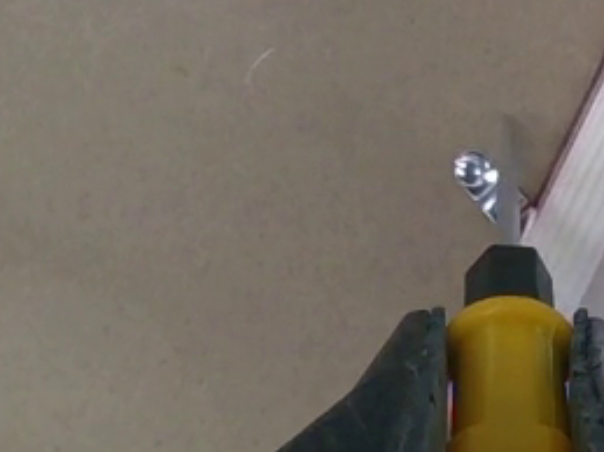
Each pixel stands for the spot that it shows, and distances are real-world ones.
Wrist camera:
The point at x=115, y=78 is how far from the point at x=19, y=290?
approx. 4.6 cm
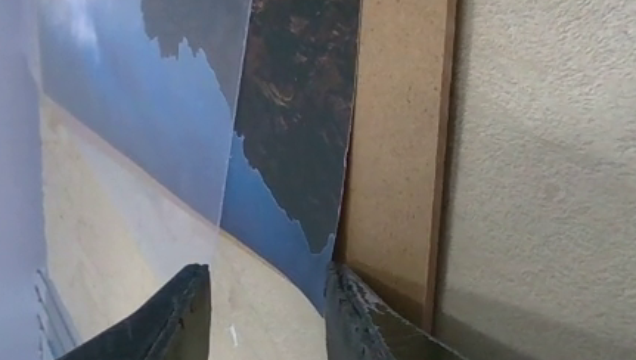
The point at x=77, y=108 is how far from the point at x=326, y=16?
approx. 23.5 cm
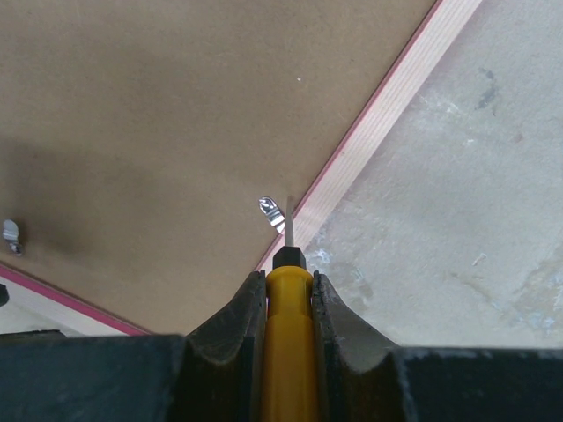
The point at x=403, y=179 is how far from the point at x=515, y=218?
approx. 6.9 cm
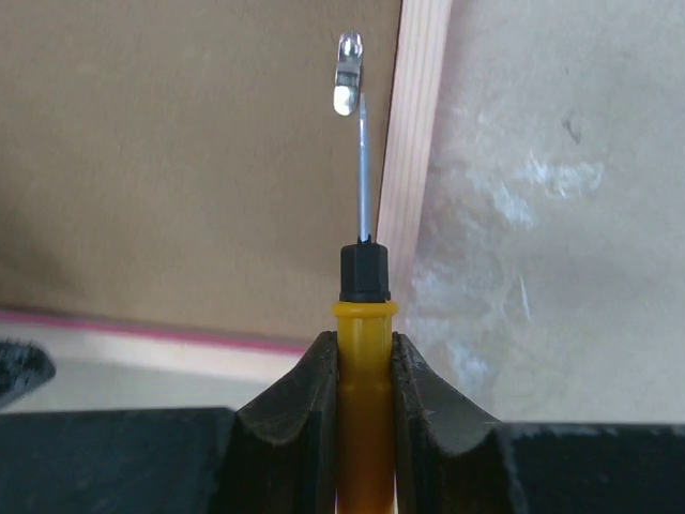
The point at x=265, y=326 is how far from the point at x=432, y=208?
approx. 8.0 cm
